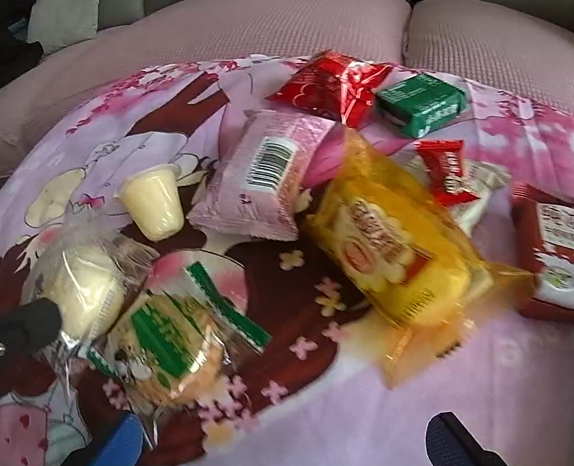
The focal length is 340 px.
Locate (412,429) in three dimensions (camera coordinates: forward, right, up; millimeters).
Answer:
(119, 54, -79)

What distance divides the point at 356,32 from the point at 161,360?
0.494m

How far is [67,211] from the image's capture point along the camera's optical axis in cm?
23.2

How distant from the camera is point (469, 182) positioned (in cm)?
18.0

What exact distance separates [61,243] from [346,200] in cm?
14.8

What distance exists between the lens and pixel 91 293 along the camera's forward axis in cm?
15.3

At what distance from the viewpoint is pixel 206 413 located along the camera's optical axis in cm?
13.6

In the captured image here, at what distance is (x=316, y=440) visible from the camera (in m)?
0.123

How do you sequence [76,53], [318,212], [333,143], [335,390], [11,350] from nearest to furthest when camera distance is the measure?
[11,350] → [335,390] → [318,212] → [333,143] → [76,53]

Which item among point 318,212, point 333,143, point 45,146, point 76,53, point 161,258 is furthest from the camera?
point 76,53

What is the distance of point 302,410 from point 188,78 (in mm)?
342

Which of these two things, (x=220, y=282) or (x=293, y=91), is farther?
(x=293, y=91)

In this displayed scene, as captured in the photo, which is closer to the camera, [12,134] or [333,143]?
[333,143]

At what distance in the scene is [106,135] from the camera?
0.958 ft

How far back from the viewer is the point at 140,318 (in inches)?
5.93

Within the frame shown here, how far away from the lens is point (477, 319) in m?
0.145

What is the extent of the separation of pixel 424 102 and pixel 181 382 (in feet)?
0.776

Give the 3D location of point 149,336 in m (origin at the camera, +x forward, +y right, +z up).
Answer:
(0.144, -0.064, -0.045)

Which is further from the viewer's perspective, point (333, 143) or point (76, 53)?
point (76, 53)

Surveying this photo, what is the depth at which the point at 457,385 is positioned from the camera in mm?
128

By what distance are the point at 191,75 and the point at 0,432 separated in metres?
0.369

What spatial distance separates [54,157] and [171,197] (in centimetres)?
20.5

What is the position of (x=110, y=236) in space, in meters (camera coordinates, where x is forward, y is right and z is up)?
(0.212, -0.119, 0.002)
